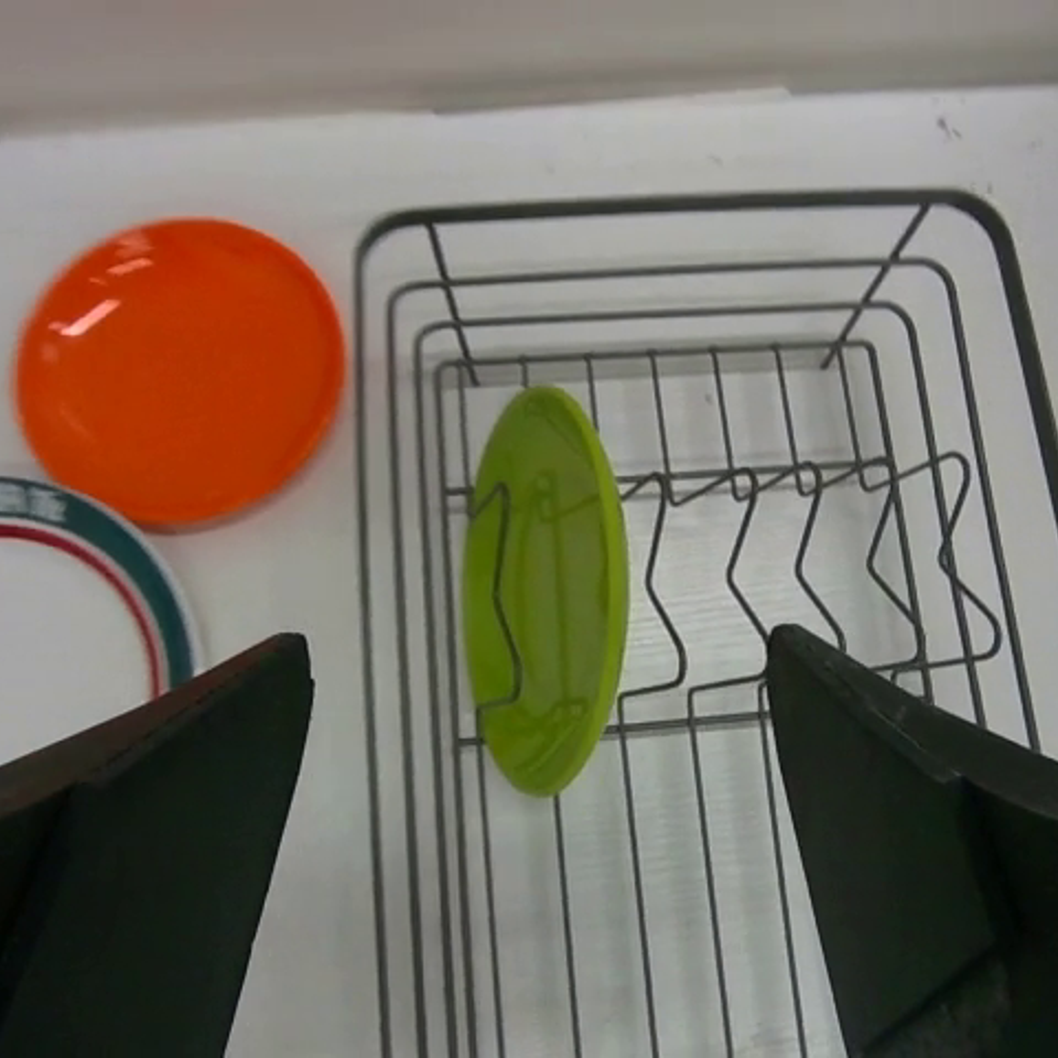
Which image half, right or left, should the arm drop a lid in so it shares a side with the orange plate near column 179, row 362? Left
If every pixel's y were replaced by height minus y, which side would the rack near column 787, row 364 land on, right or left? Right
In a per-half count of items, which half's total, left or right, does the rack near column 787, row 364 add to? Right
